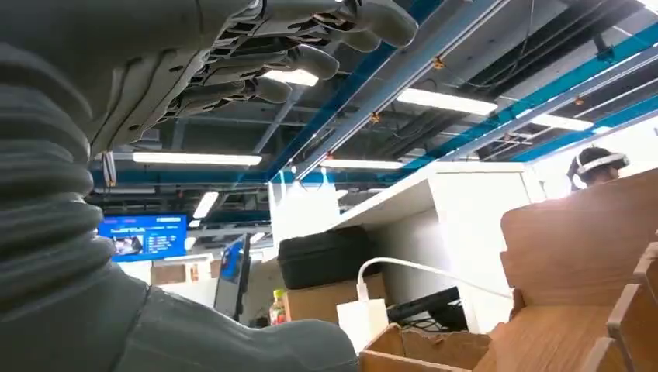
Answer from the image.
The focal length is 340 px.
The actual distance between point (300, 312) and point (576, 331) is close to 605 millimetres.
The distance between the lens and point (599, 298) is 175 millimetres.
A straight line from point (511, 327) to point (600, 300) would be 46 millimetres long.
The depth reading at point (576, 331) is 157 millimetres.
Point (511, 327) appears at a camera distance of 187 millimetres.
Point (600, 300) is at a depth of 174 millimetres.
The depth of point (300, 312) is 703 millimetres.
